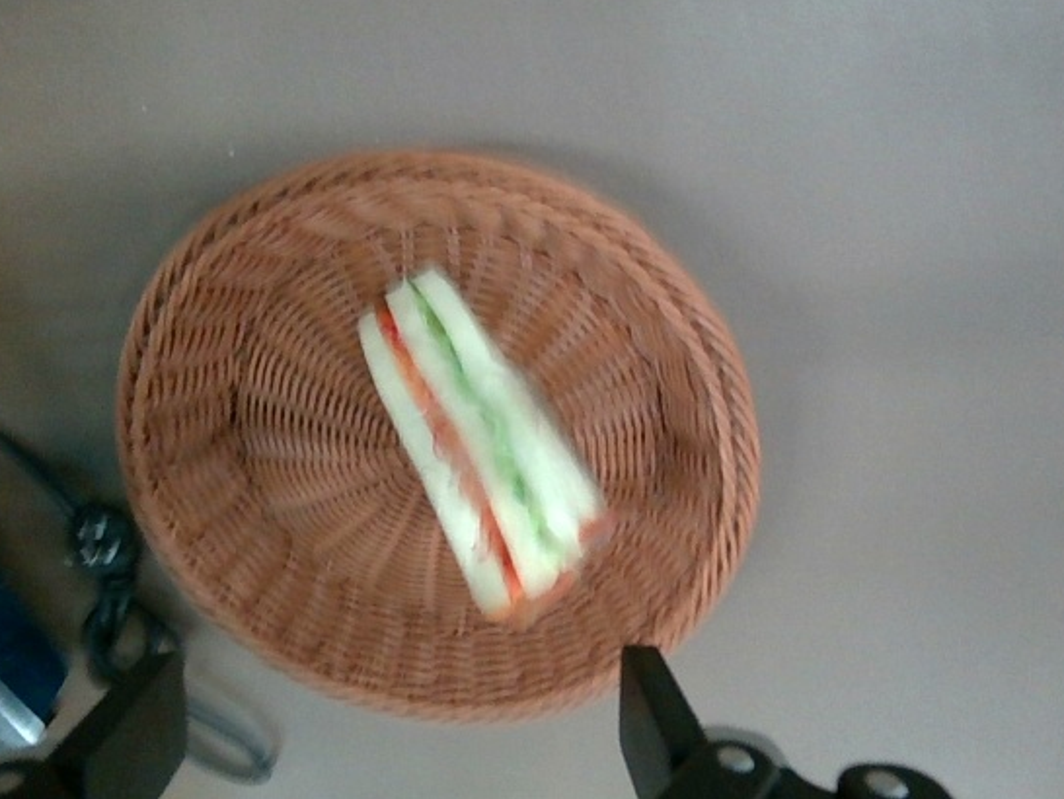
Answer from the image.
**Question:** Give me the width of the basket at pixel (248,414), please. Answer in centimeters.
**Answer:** Best guess: 29 centimeters.

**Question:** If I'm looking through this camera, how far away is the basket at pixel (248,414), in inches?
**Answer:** Its depth is about 15 inches.

